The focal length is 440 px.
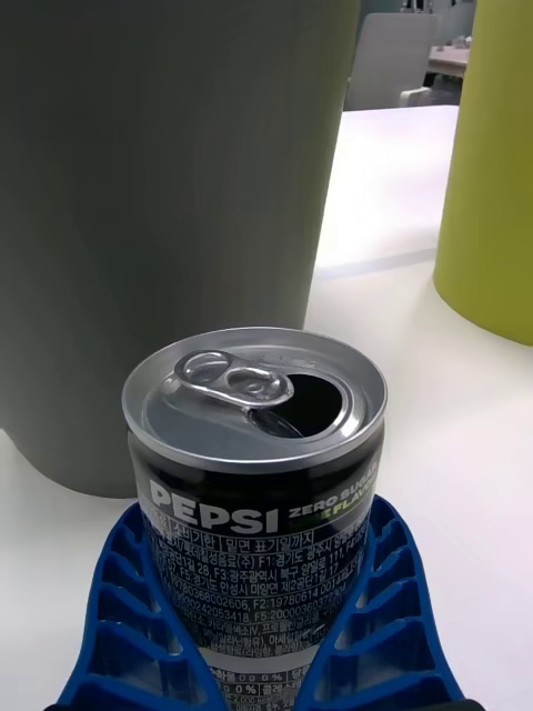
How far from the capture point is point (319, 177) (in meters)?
0.15

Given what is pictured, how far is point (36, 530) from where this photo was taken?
0.18 m

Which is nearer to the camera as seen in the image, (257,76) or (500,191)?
(257,76)

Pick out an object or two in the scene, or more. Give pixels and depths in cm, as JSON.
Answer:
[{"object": "green bin", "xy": [495, 167], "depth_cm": 24.5}, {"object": "can", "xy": [255, 467], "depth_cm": 7.9}, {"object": "gray bin", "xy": [167, 200], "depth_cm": 10.9}]

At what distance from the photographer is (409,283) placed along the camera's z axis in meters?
0.34

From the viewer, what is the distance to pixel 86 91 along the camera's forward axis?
90mm

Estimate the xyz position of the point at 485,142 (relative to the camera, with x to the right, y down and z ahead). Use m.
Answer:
(0.125, -0.122, 0.245)

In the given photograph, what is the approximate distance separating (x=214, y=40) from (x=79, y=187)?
0.144 ft

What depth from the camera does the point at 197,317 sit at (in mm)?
137

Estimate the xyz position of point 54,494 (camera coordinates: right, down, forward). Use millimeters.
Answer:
(-96, 63, 199)

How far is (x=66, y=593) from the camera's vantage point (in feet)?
0.54

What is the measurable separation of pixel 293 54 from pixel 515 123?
178 mm

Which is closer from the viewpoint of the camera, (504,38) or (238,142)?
(238,142)

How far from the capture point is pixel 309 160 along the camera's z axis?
135mm

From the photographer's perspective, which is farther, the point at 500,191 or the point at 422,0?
the point at 422,0

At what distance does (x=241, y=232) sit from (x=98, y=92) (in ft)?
0.17

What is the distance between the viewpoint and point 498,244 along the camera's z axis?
26.3cm

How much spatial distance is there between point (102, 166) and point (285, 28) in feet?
0.17
